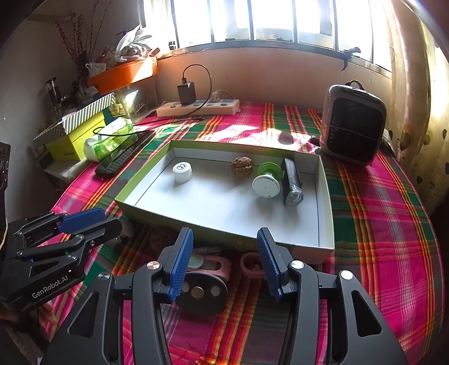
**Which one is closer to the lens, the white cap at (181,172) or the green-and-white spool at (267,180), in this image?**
Going with the green-and-white spool.

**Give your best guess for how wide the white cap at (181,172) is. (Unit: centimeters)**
It's about 2.6 centimeters across.

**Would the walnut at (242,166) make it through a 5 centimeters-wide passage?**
yes

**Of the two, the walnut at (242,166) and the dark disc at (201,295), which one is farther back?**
The walnut lies farther out.

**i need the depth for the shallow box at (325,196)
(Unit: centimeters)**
It's roughly 16.6 centimeters from the lens.

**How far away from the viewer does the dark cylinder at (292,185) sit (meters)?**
0.185 meters.

